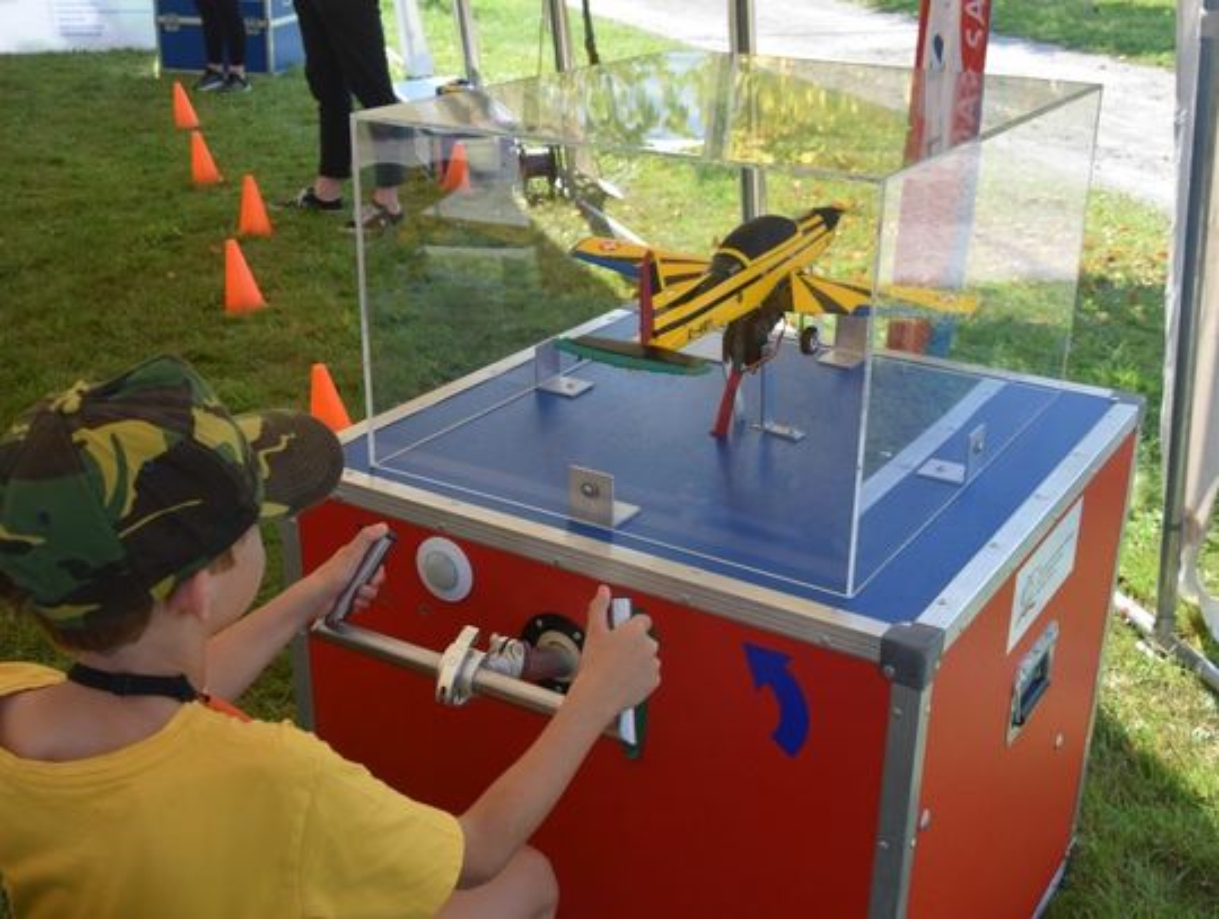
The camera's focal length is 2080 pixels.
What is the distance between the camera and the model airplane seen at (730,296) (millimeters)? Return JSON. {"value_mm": 2515}
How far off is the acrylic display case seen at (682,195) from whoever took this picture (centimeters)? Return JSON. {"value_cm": 272.3}
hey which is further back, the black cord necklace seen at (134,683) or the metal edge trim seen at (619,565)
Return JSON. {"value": "metal edge trim"}
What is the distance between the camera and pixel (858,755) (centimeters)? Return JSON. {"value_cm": 230.1}
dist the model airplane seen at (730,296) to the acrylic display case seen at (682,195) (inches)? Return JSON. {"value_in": 10.3}
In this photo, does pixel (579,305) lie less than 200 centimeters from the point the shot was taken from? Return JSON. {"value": false}
